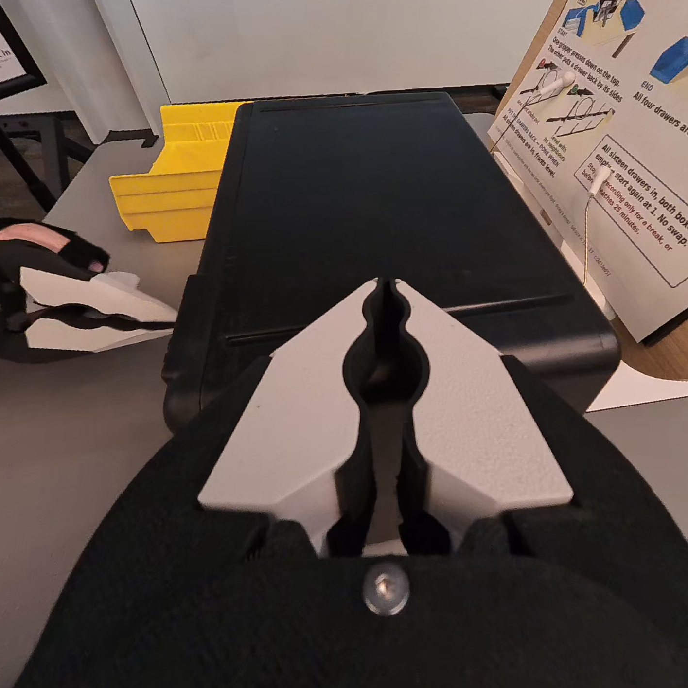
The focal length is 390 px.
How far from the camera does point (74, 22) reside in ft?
7.11

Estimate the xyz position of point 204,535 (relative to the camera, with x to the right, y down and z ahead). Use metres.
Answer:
(-0.020, 0.029, 0.066)

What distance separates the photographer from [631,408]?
1.087 ft

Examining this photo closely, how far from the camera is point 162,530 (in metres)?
0.07

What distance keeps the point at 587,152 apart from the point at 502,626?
1.049ft

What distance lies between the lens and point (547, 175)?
0.963 feet

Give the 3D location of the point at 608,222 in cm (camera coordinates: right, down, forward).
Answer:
(18.0, -8.2, 23.6)

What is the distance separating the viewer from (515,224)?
6.79 inches

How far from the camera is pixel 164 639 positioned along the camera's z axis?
0.169 ft

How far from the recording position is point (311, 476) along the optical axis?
7.1cm

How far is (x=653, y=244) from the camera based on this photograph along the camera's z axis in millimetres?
206

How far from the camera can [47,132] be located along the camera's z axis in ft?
4.91

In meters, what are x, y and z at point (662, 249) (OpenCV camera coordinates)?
(0.186, -0.055, 0.200)

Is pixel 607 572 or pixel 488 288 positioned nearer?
pixel 607 572

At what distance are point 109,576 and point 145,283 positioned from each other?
1.632 feet

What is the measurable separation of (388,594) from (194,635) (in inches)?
0.93

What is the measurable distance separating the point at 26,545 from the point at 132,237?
1.253 feet

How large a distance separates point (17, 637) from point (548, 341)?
37.3cm
